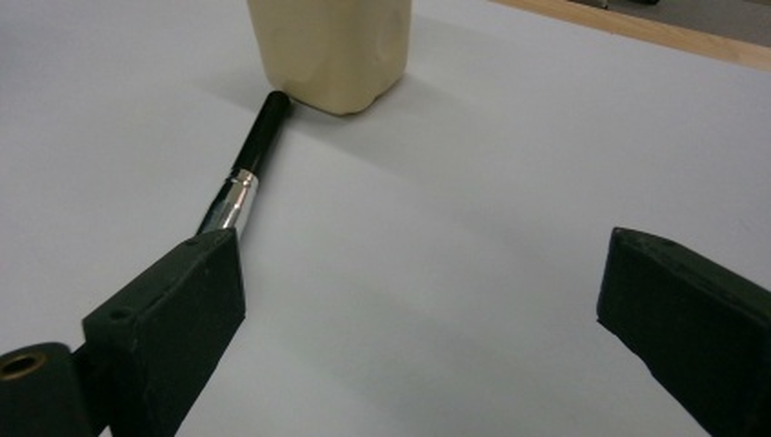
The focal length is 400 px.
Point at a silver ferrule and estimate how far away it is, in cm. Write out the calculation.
Location: (226, 215)
Edges: (214, 197), (248, 214)
Span in pixels = √((248 − 214)² + (214 − 197)²) = 38 px
Physical span ≈ 1.9 cm
Distance from the camera = focal length × physical span ÷ span in pixels = 400 × 1.9 ÷ 38 = 20.0 cm
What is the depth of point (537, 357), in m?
0.16
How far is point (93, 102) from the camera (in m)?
0.27
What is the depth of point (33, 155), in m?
0.24
